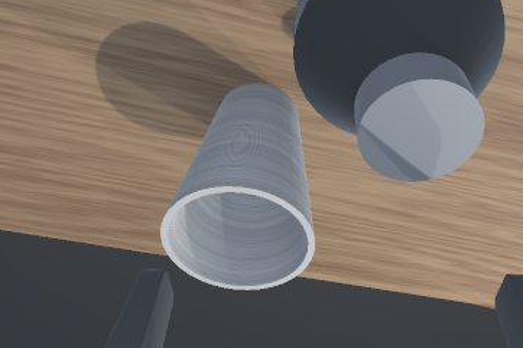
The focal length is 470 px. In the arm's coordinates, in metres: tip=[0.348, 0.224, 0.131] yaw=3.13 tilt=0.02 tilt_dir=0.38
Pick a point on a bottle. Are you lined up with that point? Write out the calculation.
Bottle: at (395, 31)
Where the gripper would land: (326, 54)
Gap right in the image ~ 0.013 m
Gap up in the image ~ 0.055 m
Image right, in the arm's axes = (cos(yaw), sin(yaw)) = (cos(3.13), sin(3.13)) = (-1.000, 0.012)
Image up, in the arm's axes = (-sin(yaw), cos(yaw)) = (-0.012, -1.000)
Move = gap right * image right + gap up * image up = 0.013 * (-1.000, 0.012) + 0.055 * (-0.012, -1.000) = (-0.014, -0.055) m
Target = tip + move = (0.348, 0.224) + (-0.014, -0.055) = (0.334, 0.169) m
Distance to move = sqrt((-0.014)**2 + (-0.055)**2) = 0.057 m
Lined up (within 0.02 m)? 0.057 >= 0.02, so no
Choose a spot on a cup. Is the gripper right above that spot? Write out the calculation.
Cup: at (237, 221)
Where the gripper would land: (326, 54)
Gap right in the image ~ -0.044 m
Gap up in the image ~ -0.075 m
Image right, in the arm's axes = (cos(yaw), sin(yaw)) = (cos(3.13), sin(3.13)) = (-1.000, 0.012)
Image up, in the arm's axes = (-sin(yaw), cos(yaw)) = (-0.012, -1.000)
Move = gap right * image right + gap up * image up = -0.044 * (-1.000, 0.012) + (-0.075) * (-0.012, -1.000) = (0.045, 0.074) m
Target = tip + move = (0.348, 0.224) + (0.045, 0.074) = (0.393, 0.298) m
Distance to move = sqrt(0.045**2 + 0.074**2) = 0.087 m
Lined up (within 0.02 m)? 0.087 >= 0.02, so no
